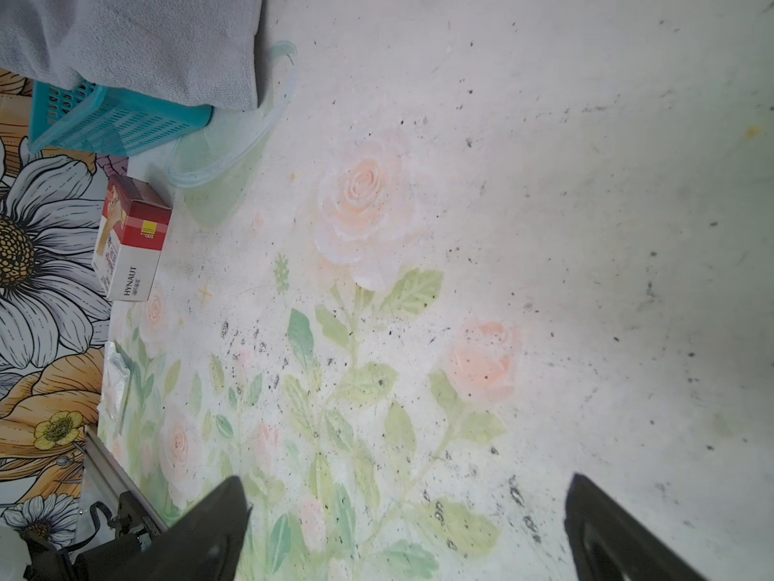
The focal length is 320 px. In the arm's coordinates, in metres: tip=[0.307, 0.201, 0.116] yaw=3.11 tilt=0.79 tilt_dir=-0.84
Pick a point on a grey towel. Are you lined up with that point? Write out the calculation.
Grey towel: pixel (167, 49)
Spot straight below the gripper: (509, 417)
Gap right in the image ≈ -0.277 m
Gap up in the image ≈ 0.283 m
Image right, in the arm's axes = (cos(yaw), sin(yaw)) = (cos(3.11), sin(3.11)) = (-1.000, 0.032)
Image up, in the arm's axes = (-sin(yaw), cos(yaw)) = (-0.032, -1.000)
Move = gap right × image right + gap up × image up = -0.277 × (-1.000, 0.032) + 0.283 × (-0.032, -1.000) = (0.268, -0.292) m
Goal = tip + move = (0.307, 0.201) + (0.268, -0.292) = (0.575, -0.091) m
Length of the move = √(0.268² + (-0.292)²) = 0.396 m
Lined up (within 0.02 m)? 0.396 ≥ 0.02, so no
